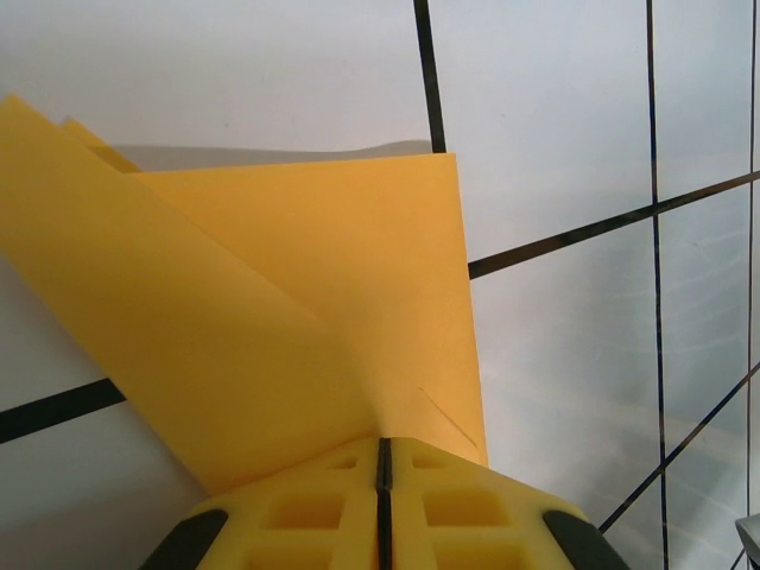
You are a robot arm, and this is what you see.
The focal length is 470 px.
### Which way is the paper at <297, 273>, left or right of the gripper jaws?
left

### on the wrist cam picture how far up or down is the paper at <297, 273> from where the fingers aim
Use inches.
up 1.6

